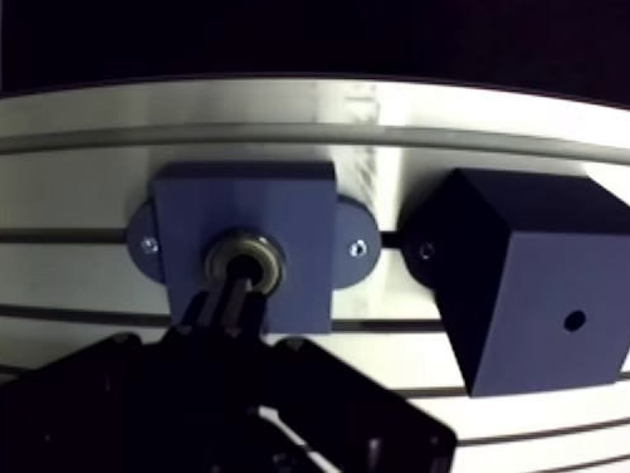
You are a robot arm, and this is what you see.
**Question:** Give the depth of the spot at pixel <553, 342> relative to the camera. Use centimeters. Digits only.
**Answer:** 16.9

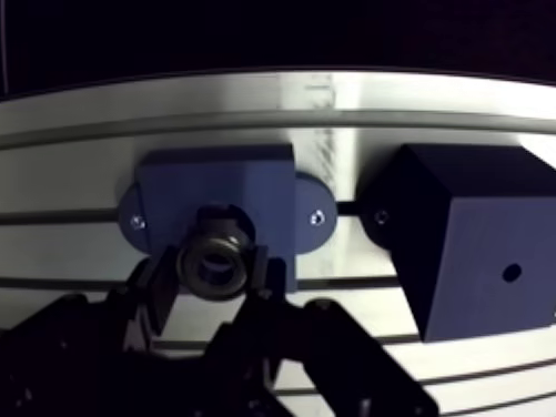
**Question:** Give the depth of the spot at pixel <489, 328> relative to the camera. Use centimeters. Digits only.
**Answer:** 17.9

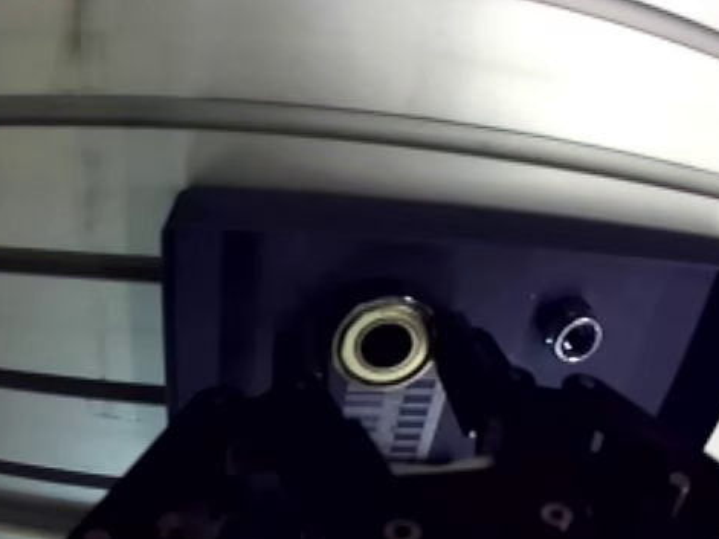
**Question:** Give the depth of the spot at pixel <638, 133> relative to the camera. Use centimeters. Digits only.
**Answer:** 17.6

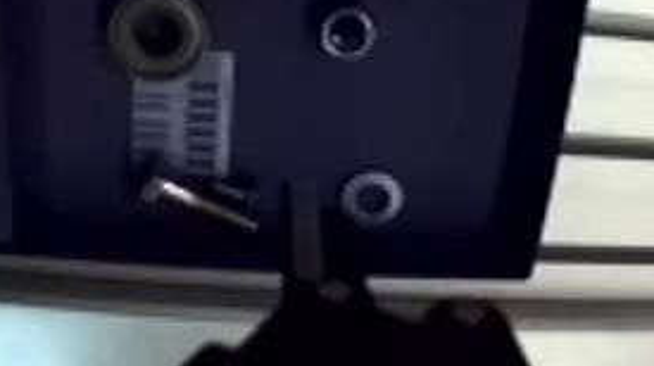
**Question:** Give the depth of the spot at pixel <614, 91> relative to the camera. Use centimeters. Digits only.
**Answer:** 34.1

